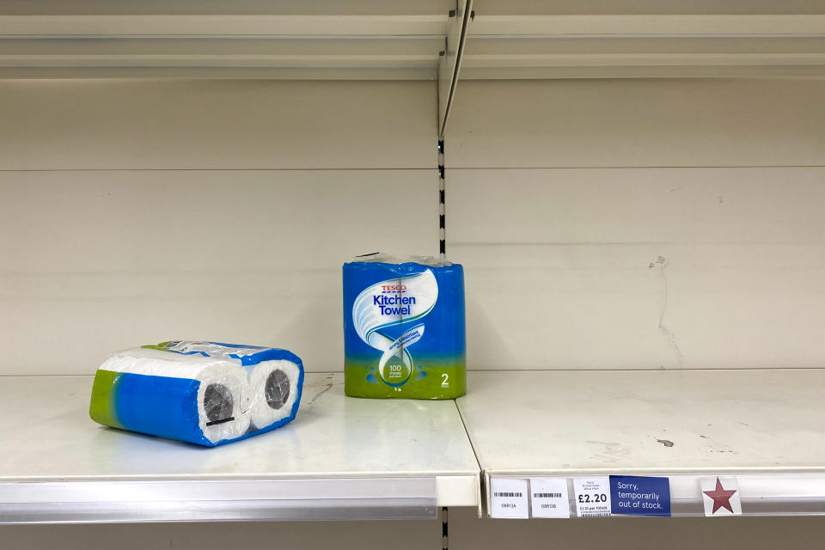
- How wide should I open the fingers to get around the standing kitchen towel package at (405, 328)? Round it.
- 0.21 m
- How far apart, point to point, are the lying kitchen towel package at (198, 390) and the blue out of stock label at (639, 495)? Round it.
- 0.63 m
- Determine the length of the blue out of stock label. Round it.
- 0.08 m
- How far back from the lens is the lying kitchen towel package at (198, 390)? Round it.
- 1.11 m
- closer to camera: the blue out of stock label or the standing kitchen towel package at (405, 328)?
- The blue out of stock label
